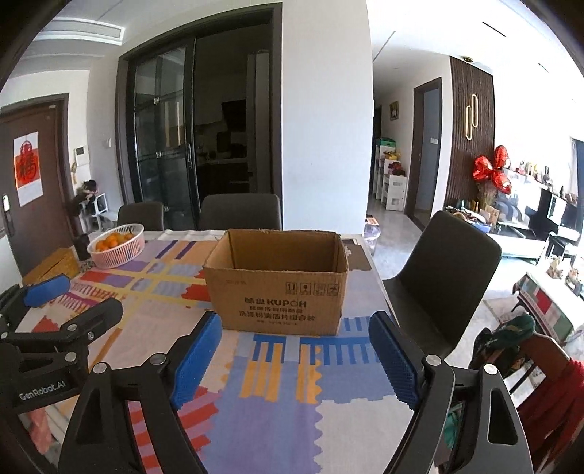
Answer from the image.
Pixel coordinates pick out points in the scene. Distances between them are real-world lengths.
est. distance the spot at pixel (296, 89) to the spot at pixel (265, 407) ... 1.57 m
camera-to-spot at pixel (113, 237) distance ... 0.64 m
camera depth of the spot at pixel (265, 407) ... 0.28 m
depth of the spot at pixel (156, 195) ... 1.77 m
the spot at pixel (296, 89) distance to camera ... 1.19 m
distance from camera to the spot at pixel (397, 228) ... 2.88 m
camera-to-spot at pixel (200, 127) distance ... 3.27 m
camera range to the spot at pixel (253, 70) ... 1.29 m
